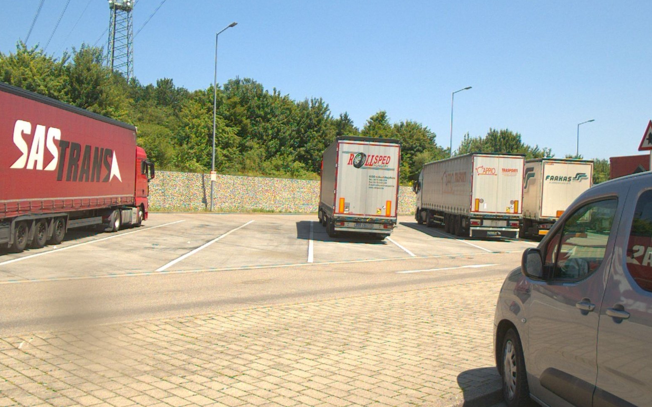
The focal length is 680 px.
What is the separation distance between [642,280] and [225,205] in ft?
153

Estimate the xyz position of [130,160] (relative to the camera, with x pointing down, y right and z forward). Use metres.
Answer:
(-1.66, -7.88, 27.24)

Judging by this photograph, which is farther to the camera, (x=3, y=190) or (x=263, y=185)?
(x=263, y=185)

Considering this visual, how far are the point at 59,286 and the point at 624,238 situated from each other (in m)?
10.8

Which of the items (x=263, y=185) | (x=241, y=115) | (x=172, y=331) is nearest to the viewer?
(x=172, y=331)

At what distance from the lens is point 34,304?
10.0 m

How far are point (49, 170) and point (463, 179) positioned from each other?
20607 mm

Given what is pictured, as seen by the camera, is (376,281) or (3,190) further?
(3,190)

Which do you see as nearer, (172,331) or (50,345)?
(50,345)

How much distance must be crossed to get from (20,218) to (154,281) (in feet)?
20.5

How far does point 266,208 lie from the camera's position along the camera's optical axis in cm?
5224

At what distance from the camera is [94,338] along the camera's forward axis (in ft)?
22.5

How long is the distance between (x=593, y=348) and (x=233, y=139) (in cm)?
5052

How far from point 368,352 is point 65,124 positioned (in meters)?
16.1

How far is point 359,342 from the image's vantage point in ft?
23.5

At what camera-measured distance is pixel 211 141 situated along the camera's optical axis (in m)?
52.3

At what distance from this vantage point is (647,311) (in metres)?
3.37

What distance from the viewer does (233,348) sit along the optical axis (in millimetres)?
6667

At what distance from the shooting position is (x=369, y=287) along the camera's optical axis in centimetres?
1276

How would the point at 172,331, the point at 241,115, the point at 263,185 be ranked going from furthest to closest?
the point at 241,115 > the point at 263,185 > the point at 172,331

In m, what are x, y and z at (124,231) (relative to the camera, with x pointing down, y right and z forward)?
(1.06, -7.92, 26.58)

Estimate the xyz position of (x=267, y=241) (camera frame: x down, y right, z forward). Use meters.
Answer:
(1.36, -2.20, 25.26)

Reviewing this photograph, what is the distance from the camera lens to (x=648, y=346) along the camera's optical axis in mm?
3354
